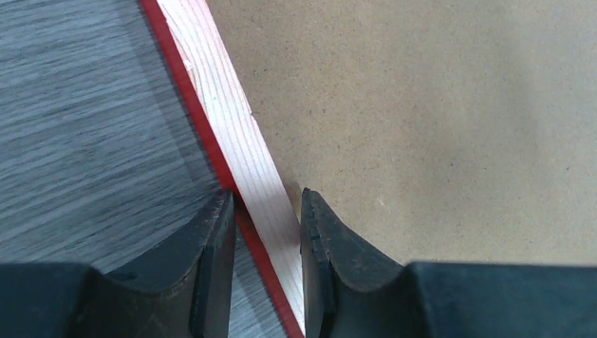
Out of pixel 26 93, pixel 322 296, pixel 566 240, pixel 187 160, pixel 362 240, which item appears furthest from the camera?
pixel 566 240

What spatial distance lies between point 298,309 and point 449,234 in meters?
0.08

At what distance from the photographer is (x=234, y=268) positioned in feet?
0.50

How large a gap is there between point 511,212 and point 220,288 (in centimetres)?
16.5

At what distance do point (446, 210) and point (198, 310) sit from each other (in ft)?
0.47

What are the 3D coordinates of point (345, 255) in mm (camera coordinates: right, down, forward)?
(10, 18, 88)

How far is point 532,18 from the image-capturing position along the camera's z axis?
0.22 metres

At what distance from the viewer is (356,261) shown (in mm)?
85

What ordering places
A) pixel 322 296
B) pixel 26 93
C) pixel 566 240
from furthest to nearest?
pixel 566 240 > pixel 26 93 > pixel 322 296

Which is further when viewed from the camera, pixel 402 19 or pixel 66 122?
pixel 402 19

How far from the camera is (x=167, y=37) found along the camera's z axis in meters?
0.13

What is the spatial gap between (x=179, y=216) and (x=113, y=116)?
1.64 inches

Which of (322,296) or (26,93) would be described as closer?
(322,296)

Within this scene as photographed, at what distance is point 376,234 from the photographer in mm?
173

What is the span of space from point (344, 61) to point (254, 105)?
43 mm

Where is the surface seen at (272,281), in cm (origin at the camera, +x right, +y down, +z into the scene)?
(-1.0, 4.1, 15.2)

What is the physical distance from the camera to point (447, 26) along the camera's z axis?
0.619 feet

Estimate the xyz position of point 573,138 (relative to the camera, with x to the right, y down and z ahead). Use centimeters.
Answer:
(15.0, -1.7, 23.2)

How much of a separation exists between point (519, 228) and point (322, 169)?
118mm

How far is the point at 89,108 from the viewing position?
12.9cm

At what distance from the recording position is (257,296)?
0.16 m

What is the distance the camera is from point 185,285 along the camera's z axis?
0.07 metres

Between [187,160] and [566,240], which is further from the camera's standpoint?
[566,240]
